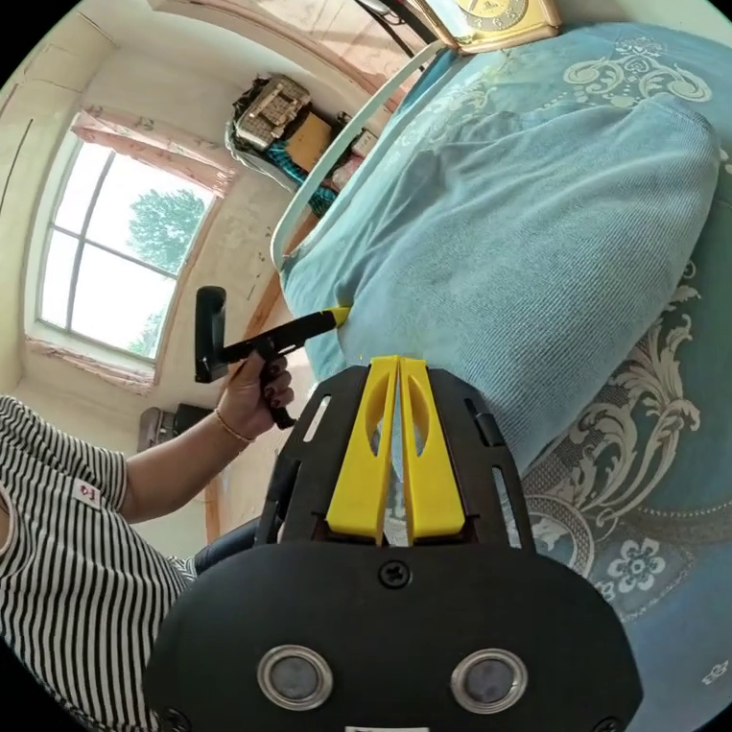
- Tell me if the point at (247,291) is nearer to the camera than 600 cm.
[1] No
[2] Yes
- [2]
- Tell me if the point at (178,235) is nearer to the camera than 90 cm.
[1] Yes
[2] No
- [2]
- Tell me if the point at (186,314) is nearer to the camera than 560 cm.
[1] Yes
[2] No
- [1]
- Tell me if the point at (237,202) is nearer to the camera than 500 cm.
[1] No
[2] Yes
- [2]
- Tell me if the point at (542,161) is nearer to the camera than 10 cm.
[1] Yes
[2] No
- [2]
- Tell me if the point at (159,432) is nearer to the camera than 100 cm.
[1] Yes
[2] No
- [2]
